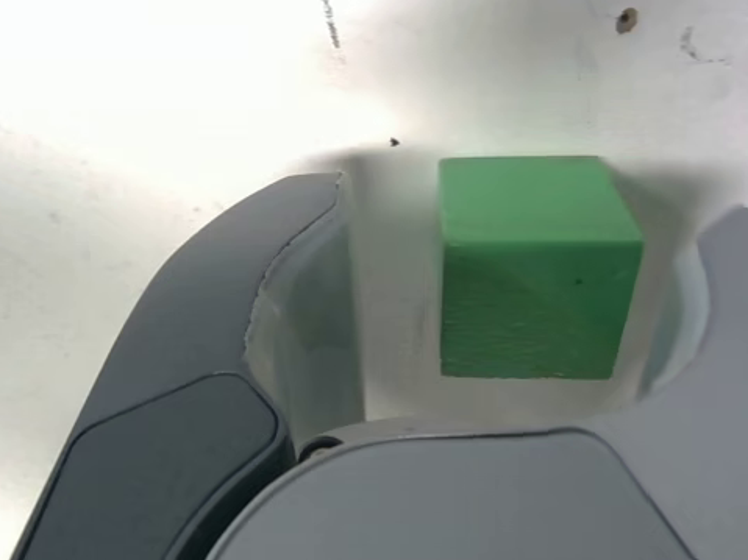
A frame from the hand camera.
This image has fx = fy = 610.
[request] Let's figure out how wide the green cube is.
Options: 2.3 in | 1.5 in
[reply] 1.5 in
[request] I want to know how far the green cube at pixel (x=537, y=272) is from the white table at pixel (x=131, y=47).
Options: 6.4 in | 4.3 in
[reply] 4.3 in
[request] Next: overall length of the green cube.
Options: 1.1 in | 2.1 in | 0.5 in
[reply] 2.1 in
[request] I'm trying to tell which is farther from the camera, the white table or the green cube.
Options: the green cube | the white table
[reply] the white table
